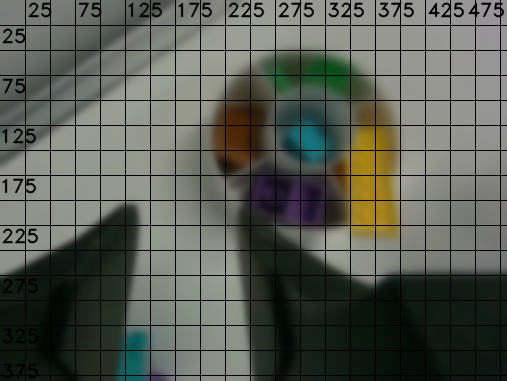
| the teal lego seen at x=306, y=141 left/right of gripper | Right |
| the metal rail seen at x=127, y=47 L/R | Left |
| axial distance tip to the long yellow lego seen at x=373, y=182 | 9.0 centimetres |
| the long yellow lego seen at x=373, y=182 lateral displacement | 13.2 centimetres to the right |
